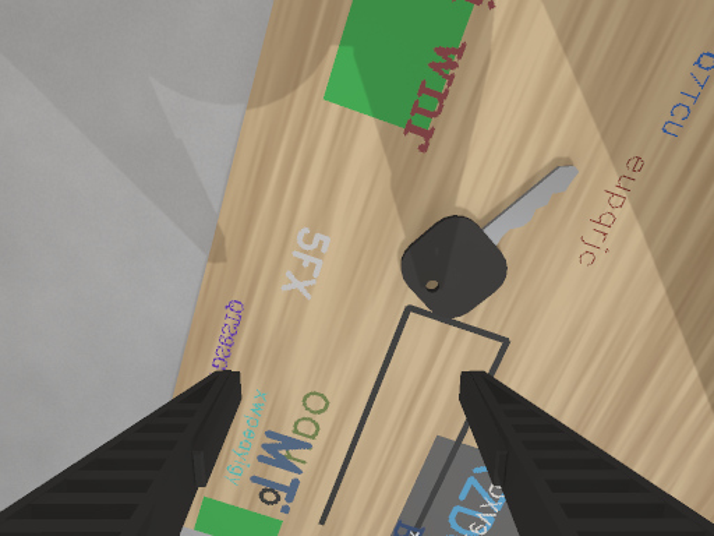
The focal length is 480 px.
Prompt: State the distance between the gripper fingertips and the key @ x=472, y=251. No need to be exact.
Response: 5cm

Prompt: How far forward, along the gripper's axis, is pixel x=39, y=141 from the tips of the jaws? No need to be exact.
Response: 4cm

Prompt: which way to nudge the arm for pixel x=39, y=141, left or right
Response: left

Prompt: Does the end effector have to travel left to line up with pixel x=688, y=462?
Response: no

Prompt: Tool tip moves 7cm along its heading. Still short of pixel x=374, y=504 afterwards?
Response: no

